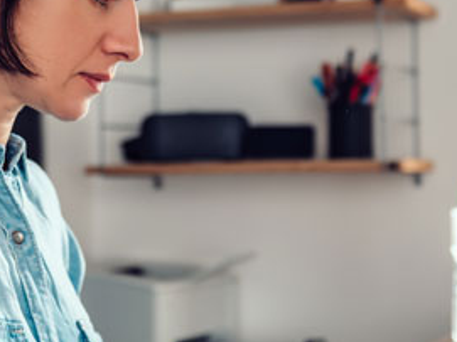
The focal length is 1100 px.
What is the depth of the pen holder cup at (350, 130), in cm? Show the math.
Edges: (350, 103), (350, 159)
True span ≈ 11.4 cm
Span in the image = 159 - 103 = 56 px
Depth = focal length * true span / span in the image = 1100 * 11.4 / 56 = 223.9 cm
